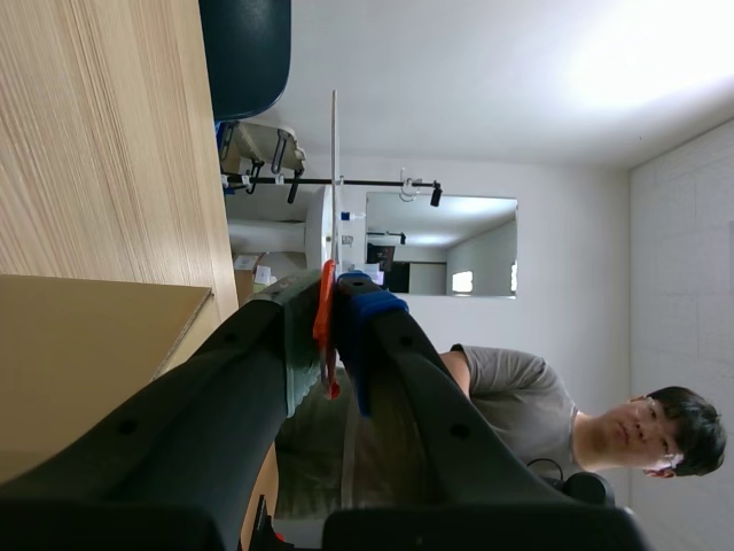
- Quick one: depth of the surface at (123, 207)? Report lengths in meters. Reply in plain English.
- The depth of the surface at (123, 207) is 0.319 meters.
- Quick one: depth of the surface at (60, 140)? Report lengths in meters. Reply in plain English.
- The depth of the surface at (60, 140) is 0.250 meters.
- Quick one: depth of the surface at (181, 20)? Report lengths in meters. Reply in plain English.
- The depth of the surface at (181, 20) is 0.404 meters.
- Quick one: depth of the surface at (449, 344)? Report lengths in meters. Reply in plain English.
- The depth of the surface at (449, 344) is 2.510 meters.
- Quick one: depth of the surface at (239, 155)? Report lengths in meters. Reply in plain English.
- The depth of the surface at (239, 155) is 2.170 meters.
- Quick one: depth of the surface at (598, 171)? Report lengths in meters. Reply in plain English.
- The depth of the surface at (598, 171) is 2.530 meters.
